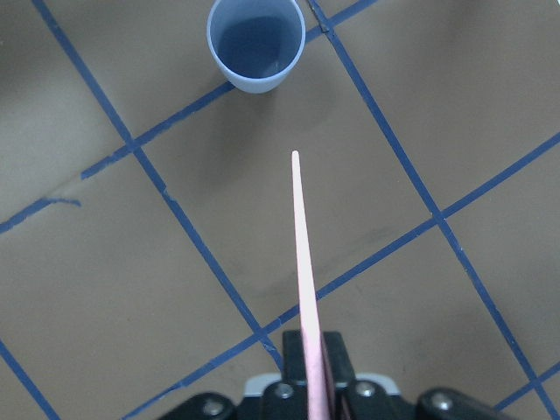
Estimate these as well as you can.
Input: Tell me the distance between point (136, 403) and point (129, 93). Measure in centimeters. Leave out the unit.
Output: 34.0
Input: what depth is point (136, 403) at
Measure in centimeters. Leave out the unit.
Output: 45.3
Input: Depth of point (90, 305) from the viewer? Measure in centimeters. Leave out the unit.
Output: 44.0
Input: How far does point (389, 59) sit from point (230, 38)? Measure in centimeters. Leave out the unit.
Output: 17.2
